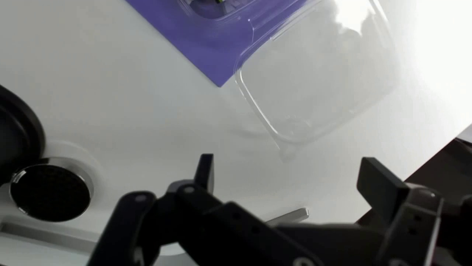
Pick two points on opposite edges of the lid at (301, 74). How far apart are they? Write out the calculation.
Physical size ~ 20.9 cm
Edge pixels: (251, 107), (386, 20)
Size in pixels = sqrt((386 - 251)**2 + (107 - 20)**2) = 161 px
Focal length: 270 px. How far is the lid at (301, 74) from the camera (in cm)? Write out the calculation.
Depth = focal length * physical size / size in pixels = 270 * 20.9 / 161 = 35.0 cm
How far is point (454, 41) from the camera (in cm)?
39.0
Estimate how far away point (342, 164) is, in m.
0.452
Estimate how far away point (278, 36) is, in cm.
33.8
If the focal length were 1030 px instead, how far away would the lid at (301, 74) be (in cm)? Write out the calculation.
Depth = focal length * physical size / size in pixels = 1030 * 20.9 / 161 = 133.7 cm
